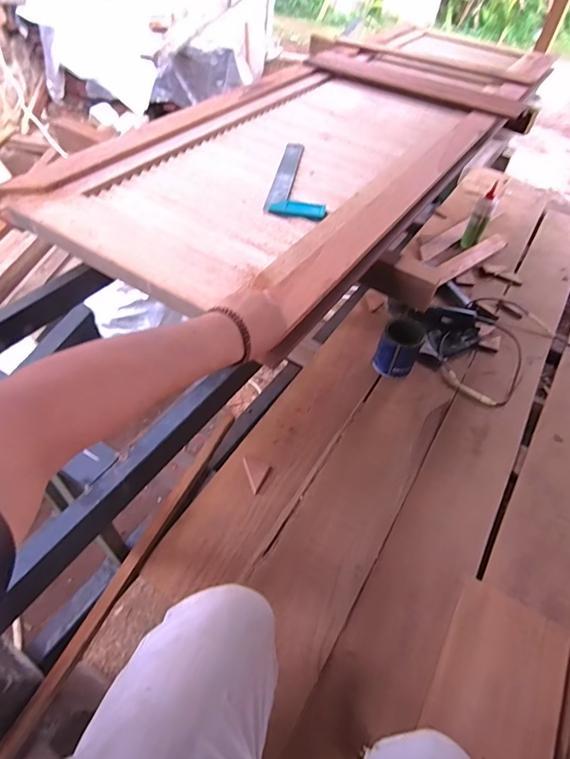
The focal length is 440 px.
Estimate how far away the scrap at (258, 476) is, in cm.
100.2
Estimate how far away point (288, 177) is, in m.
0.87
